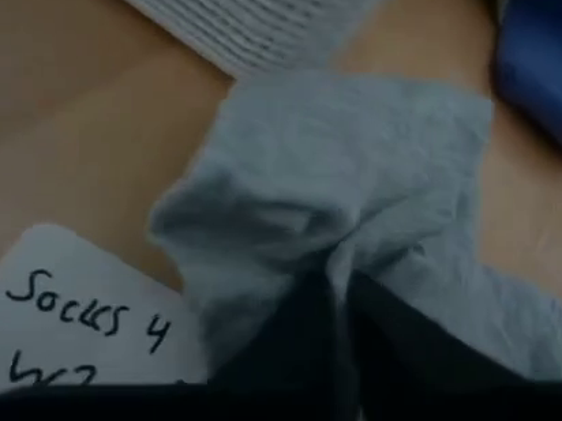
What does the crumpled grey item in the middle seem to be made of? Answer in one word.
Fabric
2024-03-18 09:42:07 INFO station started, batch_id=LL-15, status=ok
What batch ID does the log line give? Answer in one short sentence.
The batch ID is LL-15.
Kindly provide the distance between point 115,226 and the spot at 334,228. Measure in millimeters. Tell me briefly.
roughly 51 millimeters
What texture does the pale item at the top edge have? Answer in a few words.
Fine ribbed rows
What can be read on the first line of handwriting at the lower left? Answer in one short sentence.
It reads "Socks 4".
